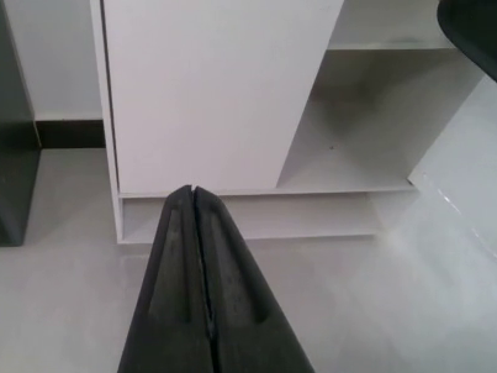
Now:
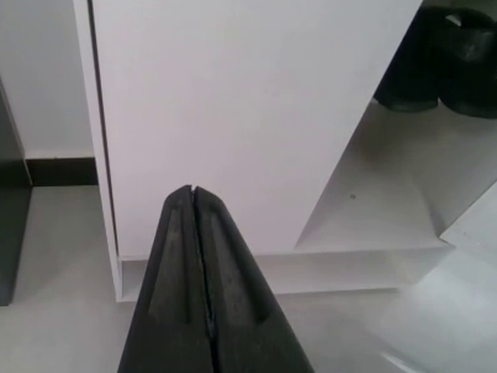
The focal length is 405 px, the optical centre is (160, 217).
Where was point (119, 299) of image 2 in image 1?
[120, 241]
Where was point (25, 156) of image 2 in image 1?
[35, 118]
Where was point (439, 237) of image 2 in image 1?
[407, 179]
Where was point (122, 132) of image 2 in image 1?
[123, 67]
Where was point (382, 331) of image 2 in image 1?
[358, 271]
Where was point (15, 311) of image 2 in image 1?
[27, 253]
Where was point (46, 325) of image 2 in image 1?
[54, 263]
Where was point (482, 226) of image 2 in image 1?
[441, 165]
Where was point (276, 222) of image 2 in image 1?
[258, 160]
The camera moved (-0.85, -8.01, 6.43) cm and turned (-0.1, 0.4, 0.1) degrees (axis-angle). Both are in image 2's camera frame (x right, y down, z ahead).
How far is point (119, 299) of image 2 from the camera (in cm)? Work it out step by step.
Same point in image 1: (120, 241)
Lens distortion: small
Corrected for the turn = (120, 241) rotated by (0.1, -0.4, -0.1) degrees = (117, 240)
Shift in y = 240 - 299 = -59 px
Pixels from centre = 240 - 217 = 23 px
Depth = (focal length * move down - pixels from centre * move ahead) / shift = (405 * (-8.01) - 23 * 6.43) / (-59) = (-3244.05 - 147.89) / (-59) = -3391.94 / (-59) = 57.5 cm
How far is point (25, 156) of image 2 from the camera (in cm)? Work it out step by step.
Same point in image 1: (35, 118)
Lens distortion: small
Corrected for the turn = (35, 118) rotated by (0.1, -0.4, -0.1) degrees = (32, 117)
Shift in y = 117 - 156 = -39 px
Pixels from centre = 117 - 217 = -100 px
Depth = (focal length * move down - pixels from centre * move ahead) / shift = (405 * (-8.01) - (-100) * 6.43) / (-39) = (-3244.05 - (-643)) / (-39) = -2601.05 / (-39) = 66.7 cm
